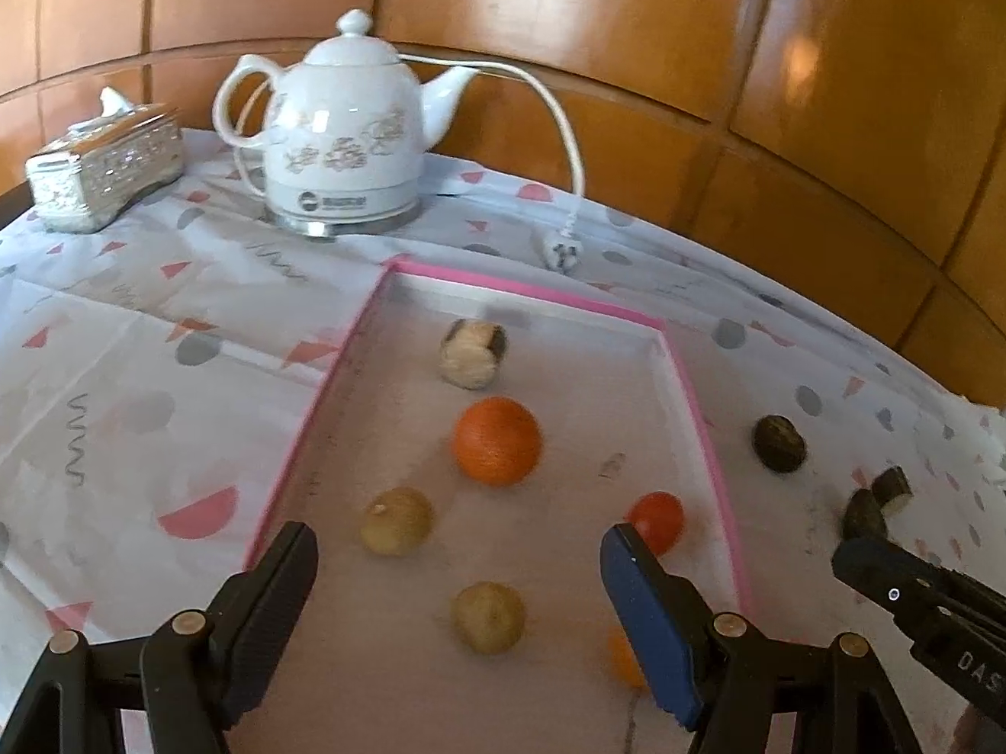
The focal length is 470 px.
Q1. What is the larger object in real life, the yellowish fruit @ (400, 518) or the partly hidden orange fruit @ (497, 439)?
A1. The partly hidden orange fruit

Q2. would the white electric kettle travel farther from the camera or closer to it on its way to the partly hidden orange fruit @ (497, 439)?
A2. Closer

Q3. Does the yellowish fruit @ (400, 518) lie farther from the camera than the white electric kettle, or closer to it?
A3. Closer

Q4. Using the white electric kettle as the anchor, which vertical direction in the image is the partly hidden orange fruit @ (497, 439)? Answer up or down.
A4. Down

